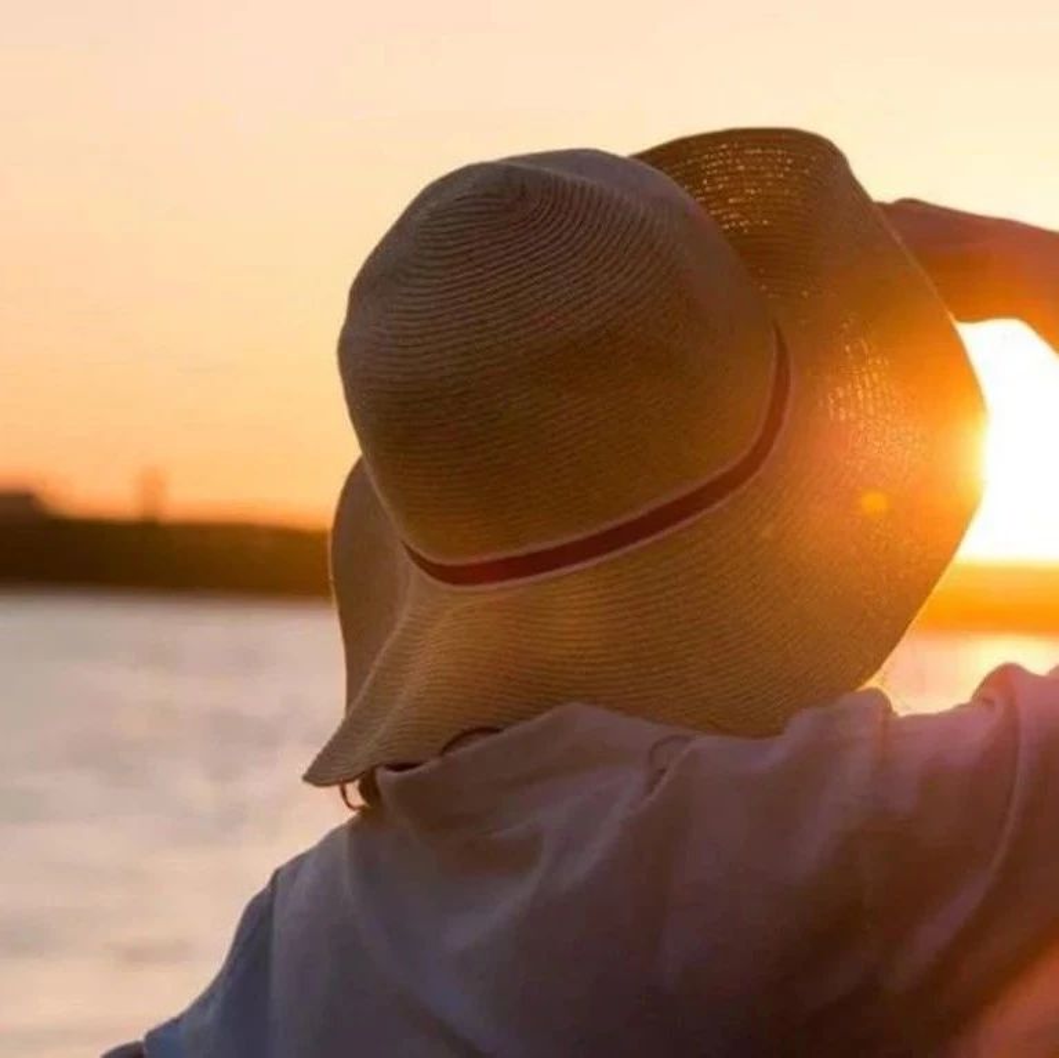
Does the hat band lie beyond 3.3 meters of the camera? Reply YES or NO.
NO
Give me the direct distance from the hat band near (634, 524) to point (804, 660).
about 0.10 meters
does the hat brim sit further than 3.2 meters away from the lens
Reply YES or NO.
NO
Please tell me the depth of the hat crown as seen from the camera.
about 2.08 meters
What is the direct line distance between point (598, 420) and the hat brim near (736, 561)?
about 0.09 meters
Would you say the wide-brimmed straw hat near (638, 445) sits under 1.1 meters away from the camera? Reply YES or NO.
NO
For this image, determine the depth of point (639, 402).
about 2.08 meters
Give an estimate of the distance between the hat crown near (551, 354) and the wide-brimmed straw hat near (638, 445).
about 0.06 meters
